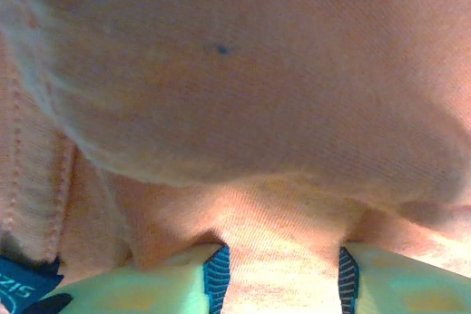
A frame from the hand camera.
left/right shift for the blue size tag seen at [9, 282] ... 60mm left.
